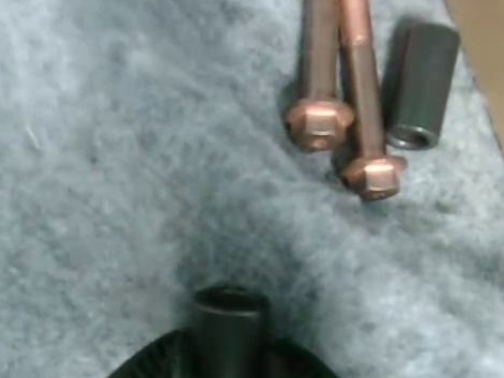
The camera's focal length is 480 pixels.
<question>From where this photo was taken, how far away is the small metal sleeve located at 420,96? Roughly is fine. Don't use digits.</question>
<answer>one hundred forty-seven millimetres</answer>
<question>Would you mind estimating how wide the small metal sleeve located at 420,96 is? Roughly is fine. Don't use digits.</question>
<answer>sixteen millimetres</answer>
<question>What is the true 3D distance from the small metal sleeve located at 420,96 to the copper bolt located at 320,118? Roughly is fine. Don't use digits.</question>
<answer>thirty-two millimetres</answer>
